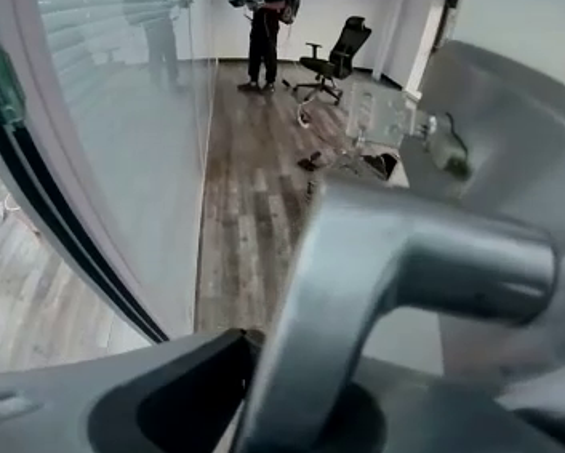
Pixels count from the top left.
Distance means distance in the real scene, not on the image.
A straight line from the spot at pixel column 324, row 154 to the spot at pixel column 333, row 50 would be 1.79 m long.
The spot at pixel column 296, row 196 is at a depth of 1.61 m.
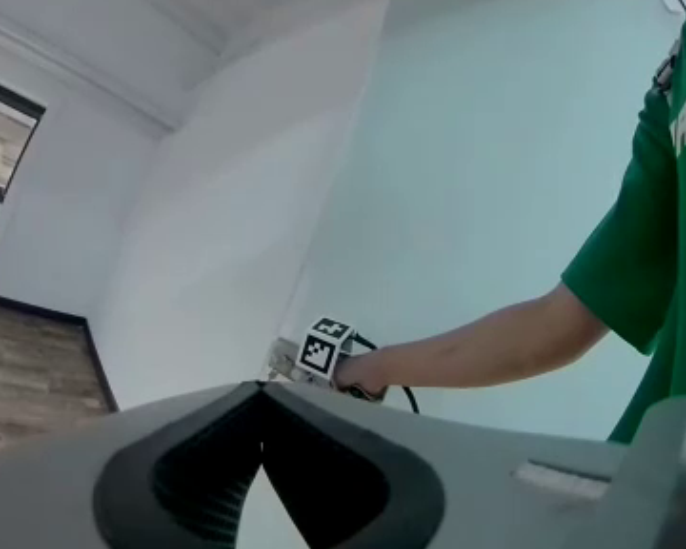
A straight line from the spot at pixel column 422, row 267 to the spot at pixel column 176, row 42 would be 2.98 m long.
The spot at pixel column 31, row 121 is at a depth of 1.26 m.
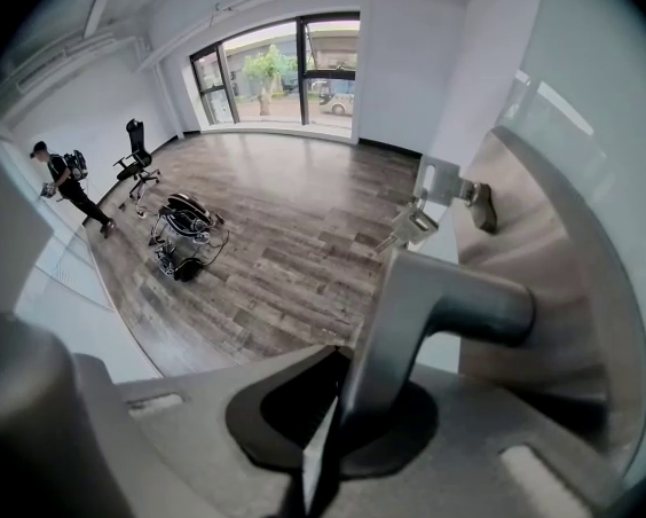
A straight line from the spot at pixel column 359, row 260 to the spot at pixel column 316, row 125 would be 2.55 m long.
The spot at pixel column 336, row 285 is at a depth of 1.15 m.
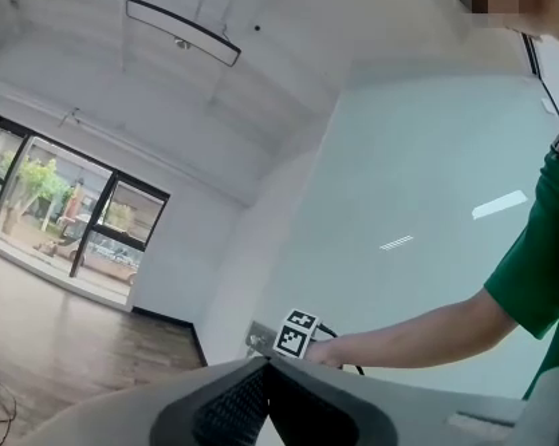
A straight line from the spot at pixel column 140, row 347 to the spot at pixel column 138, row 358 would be 0.21 m long.
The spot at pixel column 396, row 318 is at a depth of 0.59 m.
